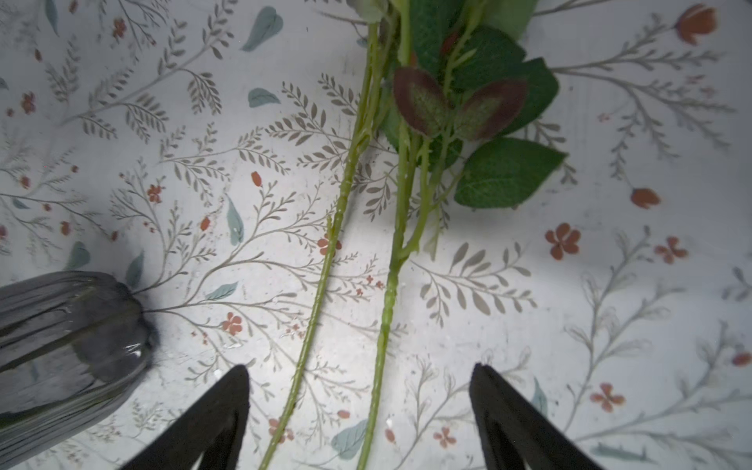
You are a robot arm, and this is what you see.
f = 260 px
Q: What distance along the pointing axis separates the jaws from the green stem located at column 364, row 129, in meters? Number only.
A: 0.081
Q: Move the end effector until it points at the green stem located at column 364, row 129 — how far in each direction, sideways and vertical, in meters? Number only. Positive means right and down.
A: [-0.001, -0.070]
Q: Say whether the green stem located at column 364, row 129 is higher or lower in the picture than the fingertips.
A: higher
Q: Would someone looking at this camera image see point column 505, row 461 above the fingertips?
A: no
